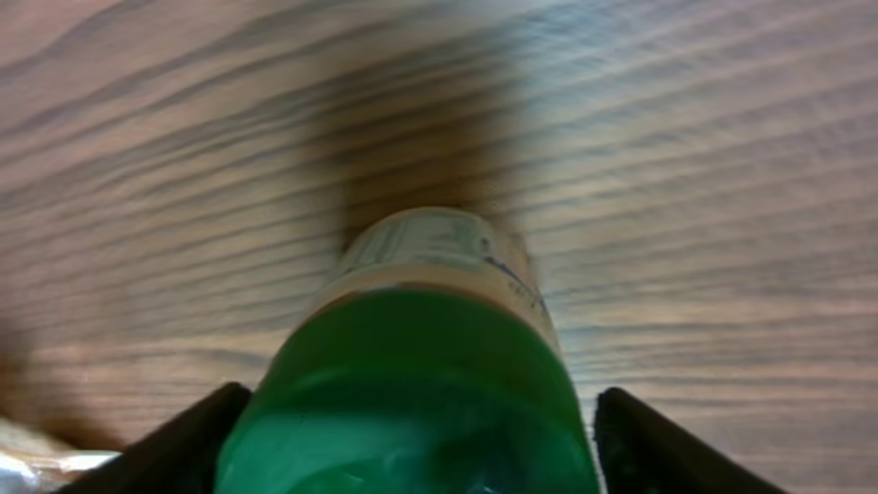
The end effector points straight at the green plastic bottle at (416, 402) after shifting 0 inches to the left and 1 inch up.
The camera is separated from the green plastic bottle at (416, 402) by 2 inches.
